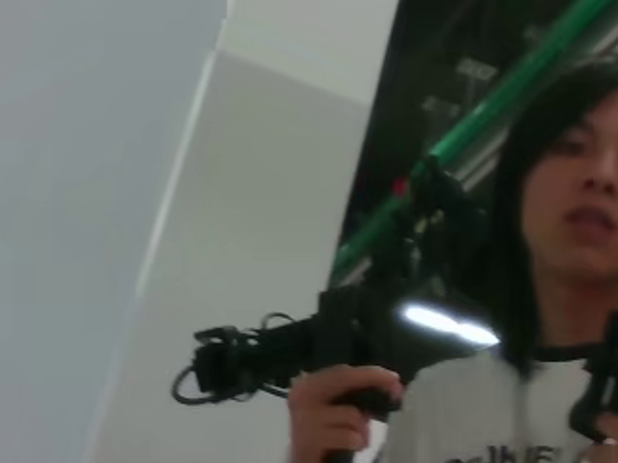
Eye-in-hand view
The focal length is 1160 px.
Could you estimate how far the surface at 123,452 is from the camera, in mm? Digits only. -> 1653
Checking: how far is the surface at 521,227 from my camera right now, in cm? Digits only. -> 117.4
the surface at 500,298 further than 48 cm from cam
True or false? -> true
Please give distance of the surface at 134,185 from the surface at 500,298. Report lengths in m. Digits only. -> 0.533
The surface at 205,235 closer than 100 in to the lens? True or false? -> true
